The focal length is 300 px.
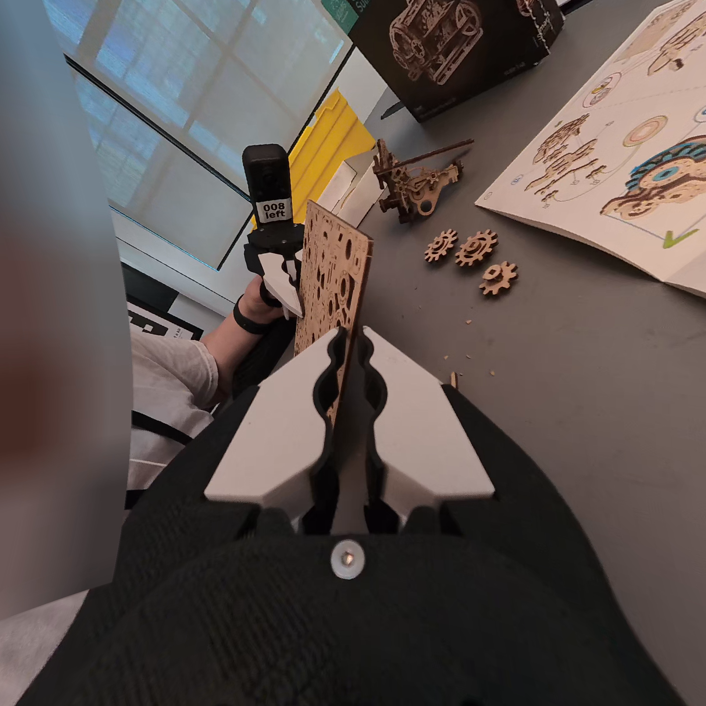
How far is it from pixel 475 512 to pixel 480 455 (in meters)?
0.015

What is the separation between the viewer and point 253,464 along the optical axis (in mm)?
70

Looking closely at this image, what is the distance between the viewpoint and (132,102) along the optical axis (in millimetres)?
2193

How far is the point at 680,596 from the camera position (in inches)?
3.23

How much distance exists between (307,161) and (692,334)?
22.27 inches

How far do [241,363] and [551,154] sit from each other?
1.496 ft

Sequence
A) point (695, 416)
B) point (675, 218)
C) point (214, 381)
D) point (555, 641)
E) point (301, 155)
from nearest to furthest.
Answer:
1. point (555, 641)
2. point (695, 416)
3. point (675, 218)
4. point (214, 381)
5. point (301, 155)

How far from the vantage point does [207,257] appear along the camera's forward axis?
2.753m

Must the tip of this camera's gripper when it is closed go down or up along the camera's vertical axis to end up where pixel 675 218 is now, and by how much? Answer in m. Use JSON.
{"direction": "up", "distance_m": 0.040}

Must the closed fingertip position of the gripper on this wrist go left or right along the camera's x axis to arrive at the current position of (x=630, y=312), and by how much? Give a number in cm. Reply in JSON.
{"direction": "right", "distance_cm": 11.6}

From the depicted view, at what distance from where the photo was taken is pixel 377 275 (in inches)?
12.18

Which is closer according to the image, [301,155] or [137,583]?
[137,583]

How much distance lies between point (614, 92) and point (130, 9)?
10.792ft

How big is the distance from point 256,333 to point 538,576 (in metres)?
0.449

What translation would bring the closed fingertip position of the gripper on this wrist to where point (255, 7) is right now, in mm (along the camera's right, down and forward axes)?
(-718, -2522, 2023)

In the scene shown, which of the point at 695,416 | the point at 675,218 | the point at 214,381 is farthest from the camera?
the point at 214,381

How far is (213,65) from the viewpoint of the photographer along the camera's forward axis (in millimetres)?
2241

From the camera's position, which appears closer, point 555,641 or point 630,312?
point 555,641

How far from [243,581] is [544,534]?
55 mm

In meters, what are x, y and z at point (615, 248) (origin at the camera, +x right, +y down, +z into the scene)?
(0.113, -0.045, 0.128)

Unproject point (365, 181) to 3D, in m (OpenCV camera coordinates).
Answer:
(0.017, -0.228, 0.394)

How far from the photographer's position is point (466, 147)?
0.942 ft

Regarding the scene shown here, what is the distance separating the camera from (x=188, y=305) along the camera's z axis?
268.2 cm

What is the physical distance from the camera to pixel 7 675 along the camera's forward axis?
175 mm

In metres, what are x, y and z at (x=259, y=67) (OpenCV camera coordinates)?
(-0.735, -2.235, 2.319)

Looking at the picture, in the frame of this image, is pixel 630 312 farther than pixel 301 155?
No

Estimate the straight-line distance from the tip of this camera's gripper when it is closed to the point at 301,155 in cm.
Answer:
49.4
